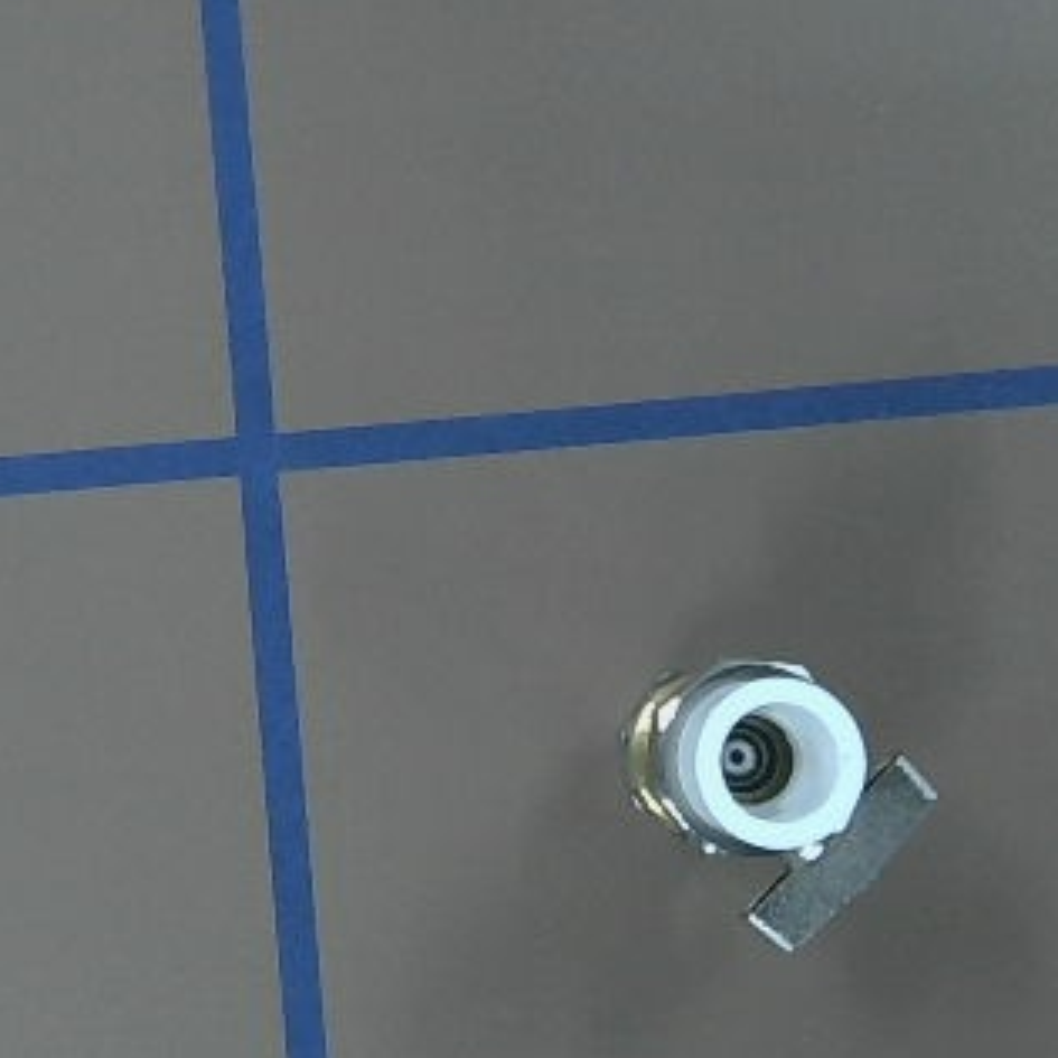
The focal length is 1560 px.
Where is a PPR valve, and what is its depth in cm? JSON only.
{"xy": [747, 754], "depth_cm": 33.6}
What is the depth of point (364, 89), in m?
0.402
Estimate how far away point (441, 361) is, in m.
0.399
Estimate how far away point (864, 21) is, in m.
0.404
